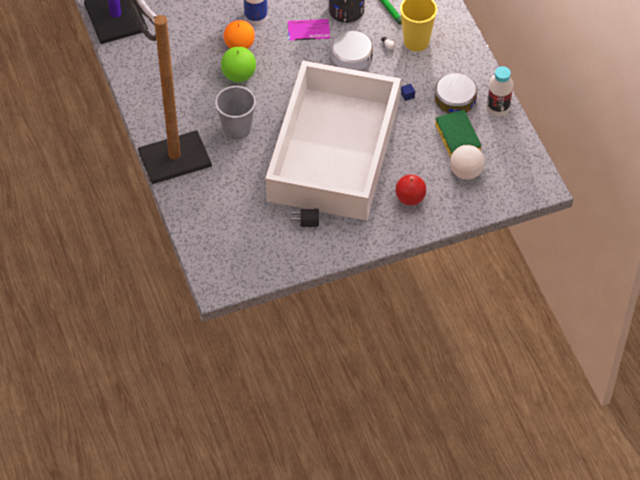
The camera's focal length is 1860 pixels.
The bottle at (500, 92) is how far from the camera?
[A] 12.0 feet
[B] 5.6 feet
=> A
How far does the camera sit from the sponge at (456, 131)?
[A] 126.1 feet
[B] 12.0 feet
[C] 26.3 feet
[D] 57.6 feet
=> B
What's the distance to the can at (352, 50) from the camera position?
[A] 12.4 feet
[B] 6.6 feet
=> A
What is the distance between the camera and the card at (308, 29)?
[A] 5.1 feet
[B] 12.6 feet
[C] 8.0 feet
[D] 3.3 feet
=> B
